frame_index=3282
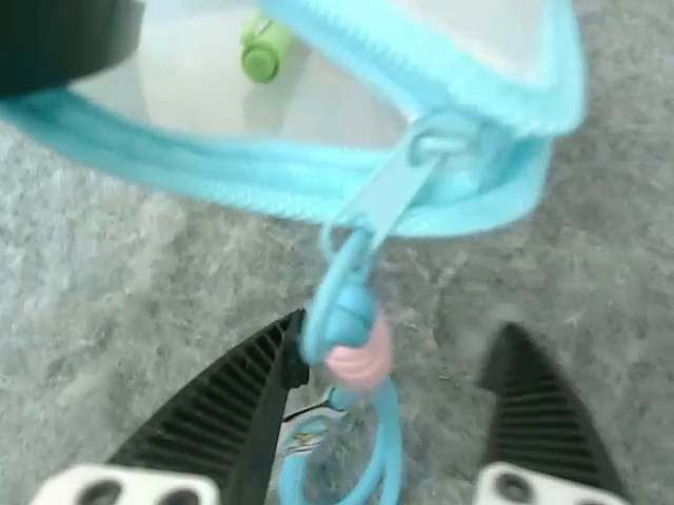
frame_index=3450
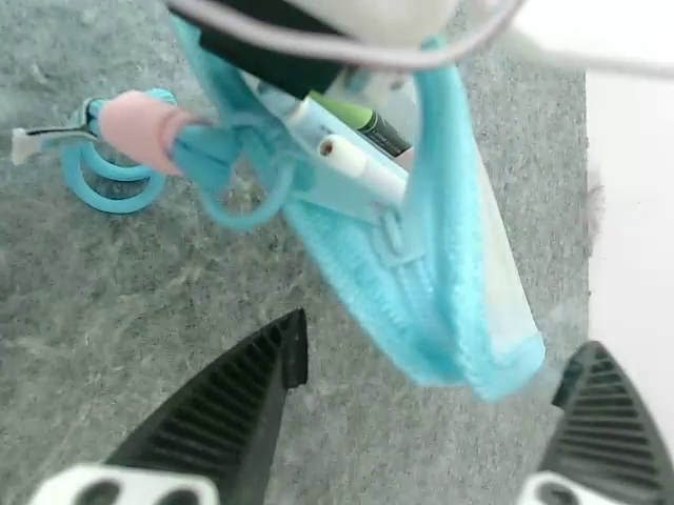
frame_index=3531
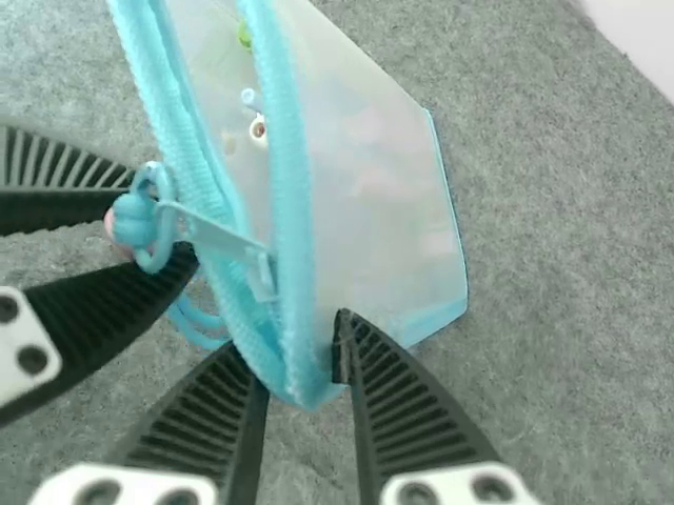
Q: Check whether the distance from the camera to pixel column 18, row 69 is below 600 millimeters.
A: yes
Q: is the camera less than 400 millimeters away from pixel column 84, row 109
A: yes
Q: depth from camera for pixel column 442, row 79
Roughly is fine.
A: 319 millimeters
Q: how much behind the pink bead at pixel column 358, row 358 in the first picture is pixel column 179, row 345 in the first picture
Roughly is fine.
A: 84 millimeters
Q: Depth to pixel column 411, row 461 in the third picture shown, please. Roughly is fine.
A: 83 millimeters
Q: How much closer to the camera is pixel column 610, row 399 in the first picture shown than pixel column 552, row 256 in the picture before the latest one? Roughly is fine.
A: 209 millimeters
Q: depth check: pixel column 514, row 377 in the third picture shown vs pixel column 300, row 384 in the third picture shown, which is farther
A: pixel column 514, row 377 in the third picture shown
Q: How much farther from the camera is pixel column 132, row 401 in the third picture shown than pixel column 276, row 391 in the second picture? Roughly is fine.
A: 131 millimeters
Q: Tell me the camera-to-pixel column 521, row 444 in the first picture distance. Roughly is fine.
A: 84 millimeters
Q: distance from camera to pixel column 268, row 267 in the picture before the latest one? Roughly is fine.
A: 250 millimeters
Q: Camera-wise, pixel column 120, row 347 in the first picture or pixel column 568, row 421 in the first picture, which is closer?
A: pixel column 568, row 421 in the first picture
